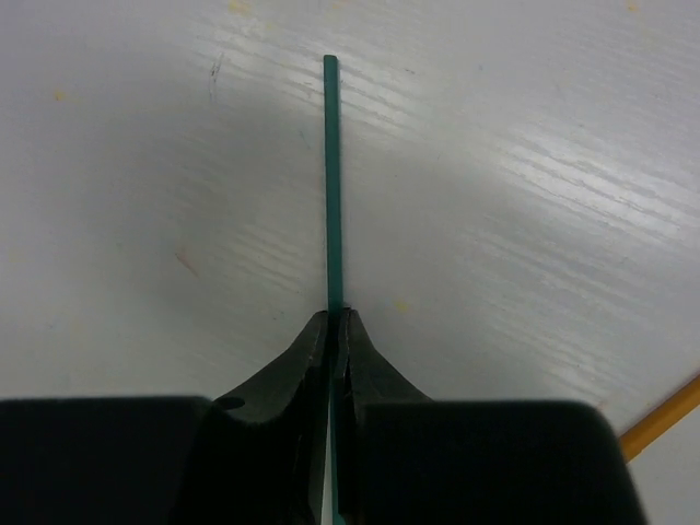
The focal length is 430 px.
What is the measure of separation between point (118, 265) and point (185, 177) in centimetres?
4.3

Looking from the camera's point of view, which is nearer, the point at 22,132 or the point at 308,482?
the point at 308,482

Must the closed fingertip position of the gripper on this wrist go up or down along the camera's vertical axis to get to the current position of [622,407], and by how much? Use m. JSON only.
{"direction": "down", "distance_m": 0.029}

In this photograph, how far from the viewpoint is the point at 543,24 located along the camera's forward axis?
0.125 meters

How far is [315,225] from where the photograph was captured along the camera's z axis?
0.481 ft

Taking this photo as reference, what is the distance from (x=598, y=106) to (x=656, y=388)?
9.4 centimetres

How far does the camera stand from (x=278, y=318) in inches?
6.12

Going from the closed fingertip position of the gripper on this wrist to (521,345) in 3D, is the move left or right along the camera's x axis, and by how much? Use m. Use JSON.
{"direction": "right", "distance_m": 0.063}

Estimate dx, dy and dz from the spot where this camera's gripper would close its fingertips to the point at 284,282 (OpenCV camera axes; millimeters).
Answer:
(-18, -13, 3)

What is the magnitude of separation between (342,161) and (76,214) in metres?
0.101

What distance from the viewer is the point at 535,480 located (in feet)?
0.098

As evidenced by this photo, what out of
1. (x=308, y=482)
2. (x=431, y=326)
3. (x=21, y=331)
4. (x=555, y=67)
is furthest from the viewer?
(x=21, y=331)

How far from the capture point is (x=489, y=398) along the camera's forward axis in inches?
5.96

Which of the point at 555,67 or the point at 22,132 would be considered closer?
the point at 555,67

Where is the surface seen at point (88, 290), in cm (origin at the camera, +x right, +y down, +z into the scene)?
(-10.1, 0.9, 16.3)

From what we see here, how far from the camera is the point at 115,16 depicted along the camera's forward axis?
140 mm

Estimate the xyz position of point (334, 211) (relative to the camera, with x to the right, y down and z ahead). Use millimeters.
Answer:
(-6, -18, 144)

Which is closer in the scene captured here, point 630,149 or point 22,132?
point 630,149

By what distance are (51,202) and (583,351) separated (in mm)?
196

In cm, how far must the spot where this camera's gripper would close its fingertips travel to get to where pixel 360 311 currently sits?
0.9

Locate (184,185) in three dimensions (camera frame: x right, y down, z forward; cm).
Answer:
(-5.8, -2.8, 15.0)

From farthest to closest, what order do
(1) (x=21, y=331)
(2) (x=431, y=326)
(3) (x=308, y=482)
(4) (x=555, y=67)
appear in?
1. (1) (x=21, y=331)
2. (2) (x=431, y=326)
3. (4) (x=555, y=67)
4. (3) (x=308, y=482)

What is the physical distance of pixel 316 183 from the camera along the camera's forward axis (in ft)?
0.471

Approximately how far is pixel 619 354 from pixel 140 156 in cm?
17.6

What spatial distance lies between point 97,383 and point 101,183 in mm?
80

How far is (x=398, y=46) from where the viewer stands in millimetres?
132

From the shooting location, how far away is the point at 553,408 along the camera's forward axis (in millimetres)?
34
